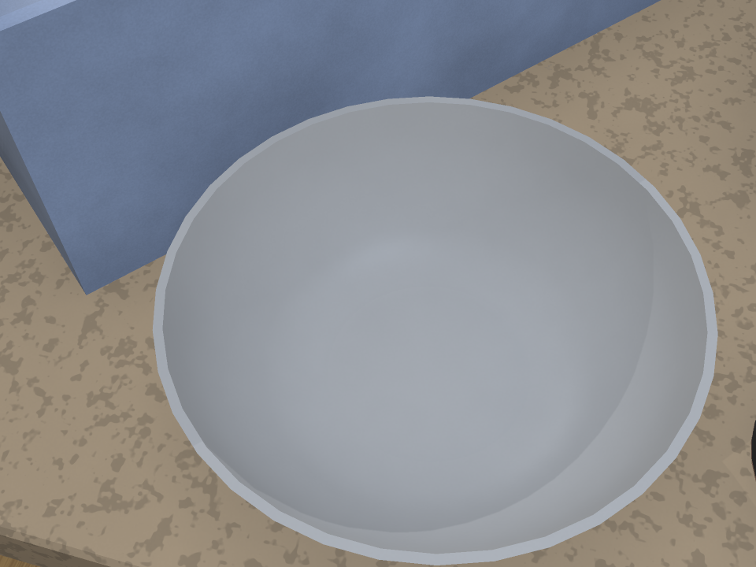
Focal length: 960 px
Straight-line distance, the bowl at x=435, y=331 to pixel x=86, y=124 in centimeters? 13.7 cm
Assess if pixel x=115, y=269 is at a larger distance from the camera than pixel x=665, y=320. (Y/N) Y
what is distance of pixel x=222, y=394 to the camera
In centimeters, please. 30.2 cm
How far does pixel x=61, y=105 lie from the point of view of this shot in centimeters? 29.2 cm
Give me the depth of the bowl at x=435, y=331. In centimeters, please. 34.1 cm
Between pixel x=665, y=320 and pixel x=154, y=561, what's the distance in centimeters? 17.9 cm
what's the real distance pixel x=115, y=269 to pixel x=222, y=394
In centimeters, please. 8.4 cm
